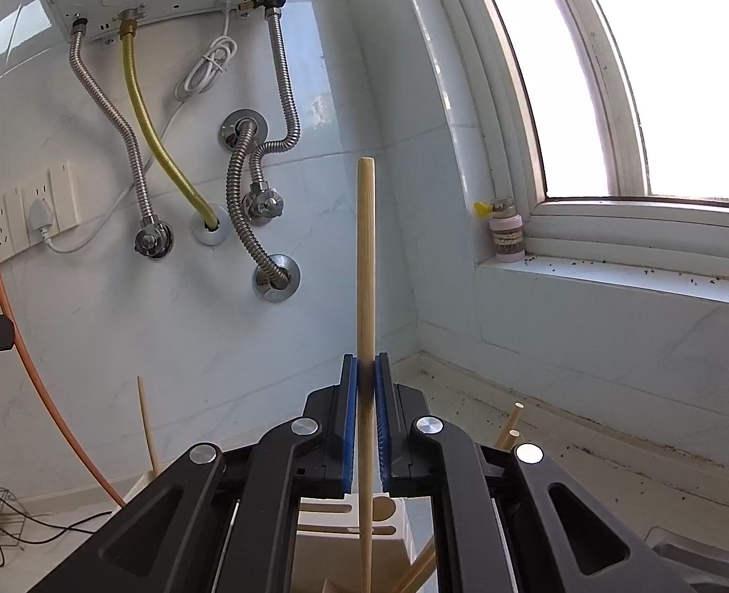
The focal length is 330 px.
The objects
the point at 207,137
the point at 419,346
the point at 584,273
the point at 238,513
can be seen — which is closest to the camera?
the point at 238,513

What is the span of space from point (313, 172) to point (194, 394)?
360 mm

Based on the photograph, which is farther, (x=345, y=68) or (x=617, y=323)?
(x=345, y=68)

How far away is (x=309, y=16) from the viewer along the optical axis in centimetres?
37.4

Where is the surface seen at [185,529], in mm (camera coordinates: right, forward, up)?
(-34, 44, -46)

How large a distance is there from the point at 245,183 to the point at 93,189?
0.700 feet

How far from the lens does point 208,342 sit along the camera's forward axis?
15.89 inches

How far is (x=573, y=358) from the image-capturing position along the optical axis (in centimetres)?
31.8

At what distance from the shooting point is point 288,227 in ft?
1.418

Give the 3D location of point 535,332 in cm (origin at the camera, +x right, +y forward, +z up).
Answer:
(20.9, 36.0, -4.6)

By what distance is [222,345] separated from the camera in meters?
0.414

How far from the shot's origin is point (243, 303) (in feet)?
1.378

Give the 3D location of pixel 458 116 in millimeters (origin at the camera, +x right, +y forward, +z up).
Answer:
(124, 365, 233)

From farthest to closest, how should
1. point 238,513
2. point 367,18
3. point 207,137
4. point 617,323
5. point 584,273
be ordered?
point 367,18
point 207,137
point 584,273
point 617,323
point 238,513

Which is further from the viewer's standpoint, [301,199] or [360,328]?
[301,199]

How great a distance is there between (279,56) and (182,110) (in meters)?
0.143

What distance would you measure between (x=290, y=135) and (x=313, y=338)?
0.287 m

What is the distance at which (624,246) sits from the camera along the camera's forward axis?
0.275m

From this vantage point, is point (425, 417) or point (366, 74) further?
point (366, 74)

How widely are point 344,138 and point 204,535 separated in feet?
1.612

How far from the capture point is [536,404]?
378 millimetres

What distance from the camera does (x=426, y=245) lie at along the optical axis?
0.487 metres

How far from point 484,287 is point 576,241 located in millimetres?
140
